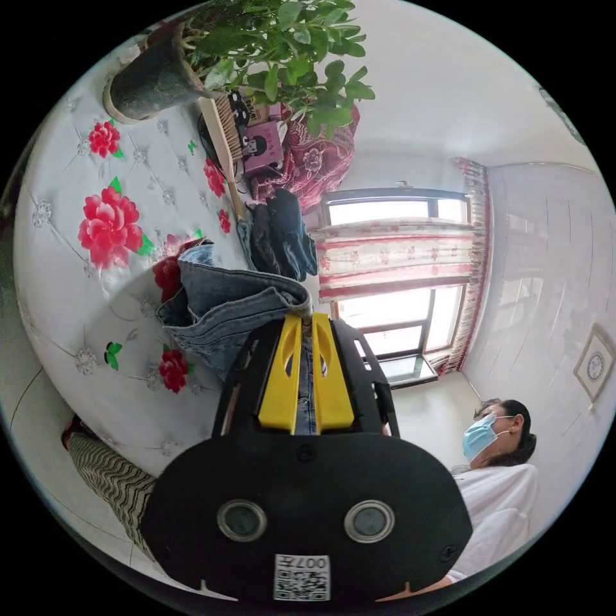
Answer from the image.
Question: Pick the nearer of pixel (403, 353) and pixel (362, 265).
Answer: Pixel (362, 265).

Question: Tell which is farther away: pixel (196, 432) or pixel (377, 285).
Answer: Pixel (377, 285).

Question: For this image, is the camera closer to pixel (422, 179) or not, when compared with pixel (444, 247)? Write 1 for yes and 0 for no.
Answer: 1

